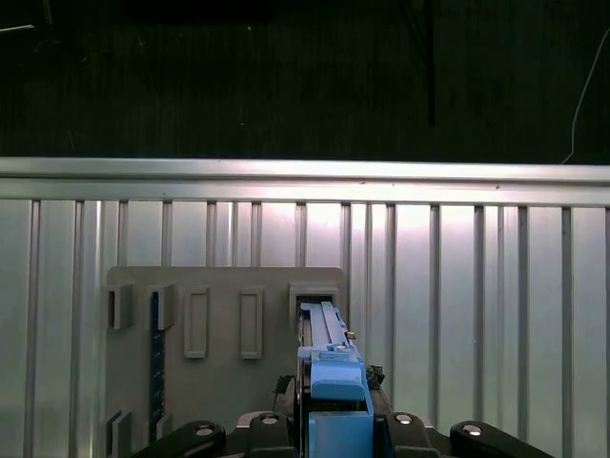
How far away does the fixture at pixel (220, 383) sit from the point where this was shot, in cm? Roughly is fine. 32 cm.
Say the depth of the spot at pixel (384, 197). (in cm) Roughly is fine. 33 cm.
The spot at pixel (408, 88) is how far from the camera, in cm? Roughly is fine. 115 cm.
what depth is the spot at pixel (383, 86) at
(in cm) Roughly is fine. 115 cm.
